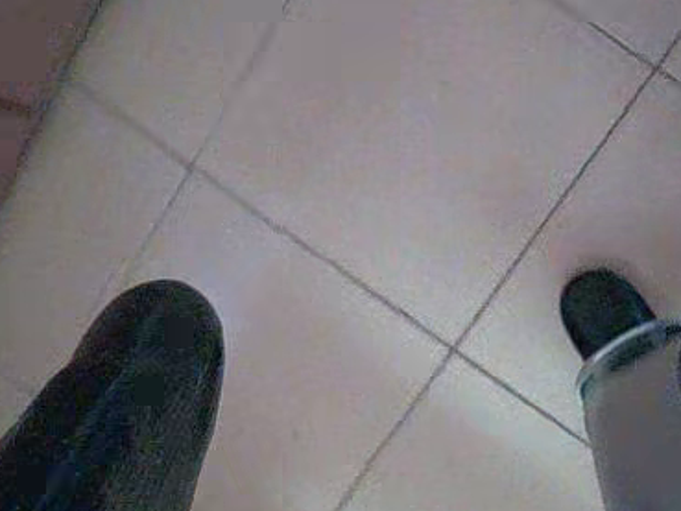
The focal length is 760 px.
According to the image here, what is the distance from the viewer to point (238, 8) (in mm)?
677

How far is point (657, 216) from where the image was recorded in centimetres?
60.2

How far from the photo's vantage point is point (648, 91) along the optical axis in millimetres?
590

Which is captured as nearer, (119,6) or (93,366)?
(93,366)

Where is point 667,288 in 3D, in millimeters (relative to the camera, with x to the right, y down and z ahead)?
(275, 28, 611)

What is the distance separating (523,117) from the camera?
2.037ft

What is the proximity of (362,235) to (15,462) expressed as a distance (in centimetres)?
61.4

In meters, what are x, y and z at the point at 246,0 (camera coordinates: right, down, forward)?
(-0.080, -0.222, 0.674)

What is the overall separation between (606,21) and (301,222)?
30.9 cm

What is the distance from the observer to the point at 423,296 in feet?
2.195

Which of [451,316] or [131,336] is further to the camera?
[451,316]

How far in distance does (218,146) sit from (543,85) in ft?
0.965

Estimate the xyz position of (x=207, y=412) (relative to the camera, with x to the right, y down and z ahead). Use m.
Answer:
(-0.017, 0.020, 0.096)

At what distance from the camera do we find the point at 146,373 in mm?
79

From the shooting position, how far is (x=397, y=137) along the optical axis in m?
0.655

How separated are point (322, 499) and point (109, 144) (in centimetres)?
39.5

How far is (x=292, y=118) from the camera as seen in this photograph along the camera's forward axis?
67.9 cm

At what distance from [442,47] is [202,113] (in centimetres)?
22.5

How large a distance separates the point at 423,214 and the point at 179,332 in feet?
1.892

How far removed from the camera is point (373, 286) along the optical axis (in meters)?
0.681

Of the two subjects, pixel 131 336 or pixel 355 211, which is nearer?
pixel 131 336
